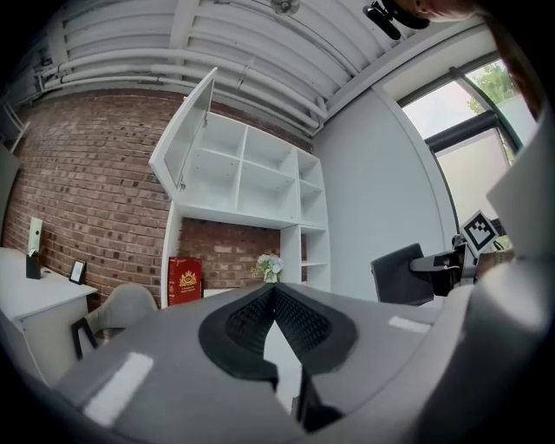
farther of point 321,226 and point 179,179: point 321,226
point 241,211 distance to camera: 90.5cm
point 249,132 observed depth: 83.4cm
